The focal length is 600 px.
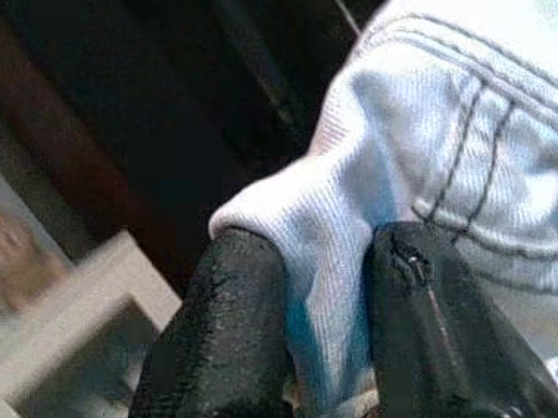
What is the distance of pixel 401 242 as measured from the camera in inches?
3.59

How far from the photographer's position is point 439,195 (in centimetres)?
10.5

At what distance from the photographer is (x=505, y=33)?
4.51 inches

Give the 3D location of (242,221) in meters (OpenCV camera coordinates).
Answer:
(-0.006, 0.002, 0.091)

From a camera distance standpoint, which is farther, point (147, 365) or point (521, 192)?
point (521, 192)

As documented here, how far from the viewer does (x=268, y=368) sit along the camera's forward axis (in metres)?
0.065

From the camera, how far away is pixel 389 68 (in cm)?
10.6

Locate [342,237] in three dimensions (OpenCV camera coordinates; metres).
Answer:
(0.010, 0.004, 0.092)

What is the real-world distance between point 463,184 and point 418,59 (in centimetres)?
2.4

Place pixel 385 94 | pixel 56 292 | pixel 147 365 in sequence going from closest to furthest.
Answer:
pixel 147 365 < pixel 385 94 < pixel 56 292

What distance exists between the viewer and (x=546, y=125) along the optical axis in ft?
0.361

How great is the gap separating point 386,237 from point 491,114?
33mm

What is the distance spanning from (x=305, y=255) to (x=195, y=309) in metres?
0.023

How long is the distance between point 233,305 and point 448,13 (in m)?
0.076

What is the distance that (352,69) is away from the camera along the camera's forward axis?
10.7cm

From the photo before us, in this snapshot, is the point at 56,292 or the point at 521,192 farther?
the point at 56,292

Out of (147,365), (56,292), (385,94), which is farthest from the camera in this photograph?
(56,292)

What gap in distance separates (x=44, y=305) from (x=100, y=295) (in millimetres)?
85

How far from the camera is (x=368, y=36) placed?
4.59 inches

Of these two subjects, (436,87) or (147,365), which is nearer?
(147,365)

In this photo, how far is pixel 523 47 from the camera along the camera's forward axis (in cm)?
11.4

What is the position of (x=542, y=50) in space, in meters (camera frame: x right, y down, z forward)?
(0.050, -0.030, 0.114)

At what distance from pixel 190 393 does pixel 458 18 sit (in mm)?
88
